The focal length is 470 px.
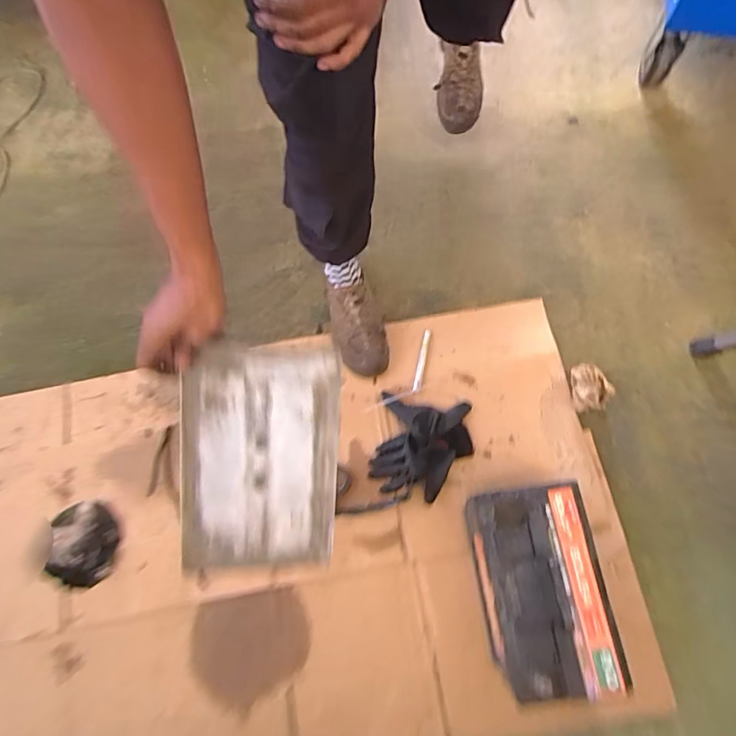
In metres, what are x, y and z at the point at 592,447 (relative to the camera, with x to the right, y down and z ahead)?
(0.451, 0.161, 0.947)

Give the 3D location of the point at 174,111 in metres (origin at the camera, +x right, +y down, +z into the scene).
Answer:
(-0.174, -0.231, 0.425)

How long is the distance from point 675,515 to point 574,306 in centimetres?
46.8

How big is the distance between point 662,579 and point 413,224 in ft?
2.956

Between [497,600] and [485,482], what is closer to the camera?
[497,600]

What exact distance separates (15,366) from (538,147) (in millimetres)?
1349

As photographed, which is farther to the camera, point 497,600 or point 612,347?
point 612,347

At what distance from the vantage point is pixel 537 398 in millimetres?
978

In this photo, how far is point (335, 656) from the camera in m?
0.870

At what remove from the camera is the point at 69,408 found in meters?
1.018

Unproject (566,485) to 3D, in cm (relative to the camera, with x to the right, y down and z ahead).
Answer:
(32.8, 19.4, 77.8)

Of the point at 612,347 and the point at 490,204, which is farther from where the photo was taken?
the point at 490,204

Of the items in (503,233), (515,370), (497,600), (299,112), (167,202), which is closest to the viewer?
(167,202)

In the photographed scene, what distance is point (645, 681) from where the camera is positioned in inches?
32.34

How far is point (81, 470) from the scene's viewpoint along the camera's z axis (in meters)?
0.984

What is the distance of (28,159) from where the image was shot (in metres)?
1.349

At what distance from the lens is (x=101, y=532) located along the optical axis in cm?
94.6

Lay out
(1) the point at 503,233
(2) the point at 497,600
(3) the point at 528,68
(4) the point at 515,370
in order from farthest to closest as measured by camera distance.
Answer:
1. (3) the point at 528,68
2. (1) the point at 503,233
3. (4) the point at 515,370
4. (2) the point at 497,600

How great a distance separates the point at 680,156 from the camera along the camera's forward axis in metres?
1.181

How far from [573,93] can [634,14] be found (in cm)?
34.3

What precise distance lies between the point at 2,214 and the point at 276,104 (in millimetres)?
1090

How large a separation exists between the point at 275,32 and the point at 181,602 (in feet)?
3.034

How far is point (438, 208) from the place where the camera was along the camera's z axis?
115.6 centimetres
